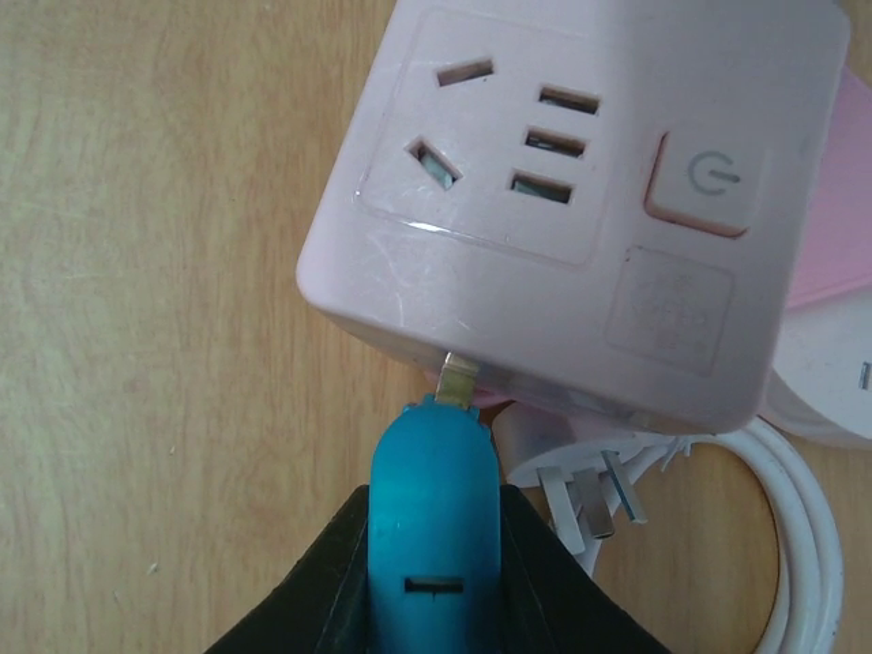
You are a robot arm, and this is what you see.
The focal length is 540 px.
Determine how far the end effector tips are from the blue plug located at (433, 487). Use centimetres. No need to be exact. 3 centimetres
